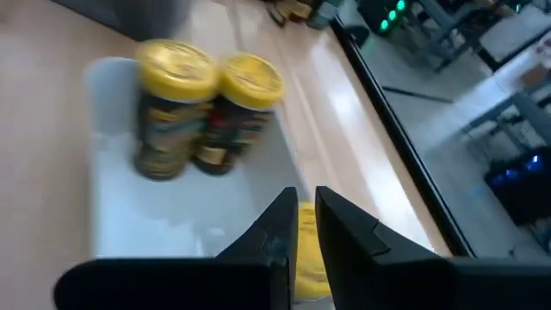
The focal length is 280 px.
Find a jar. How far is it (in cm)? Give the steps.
Position in the image: (178, 70)
Edges: (138, 109), (208, 110)
Size in pixels = √((208 − 138)² + (110 − 109)²) = 70 px
Actual size ≈ 4.5 cm
Depth = focal length × actual size ÷ size in pixels = 280 × 4.5 ÷ 70 = 18.0 cm
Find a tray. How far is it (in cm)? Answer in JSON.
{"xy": [178, 218], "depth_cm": 23.5}
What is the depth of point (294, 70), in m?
0.444
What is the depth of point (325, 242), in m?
0.090
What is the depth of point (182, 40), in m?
0.366
